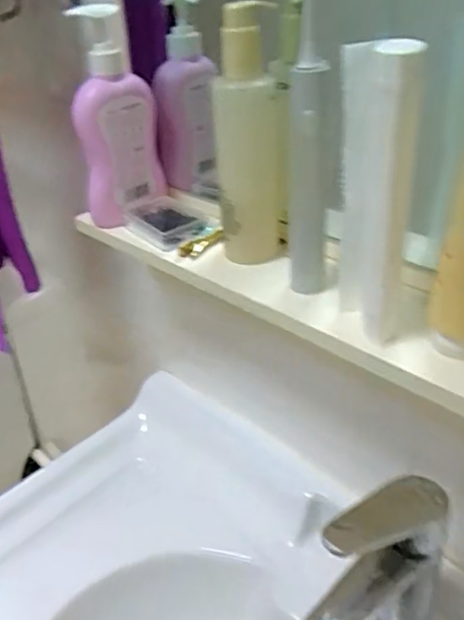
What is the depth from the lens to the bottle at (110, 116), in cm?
55.9
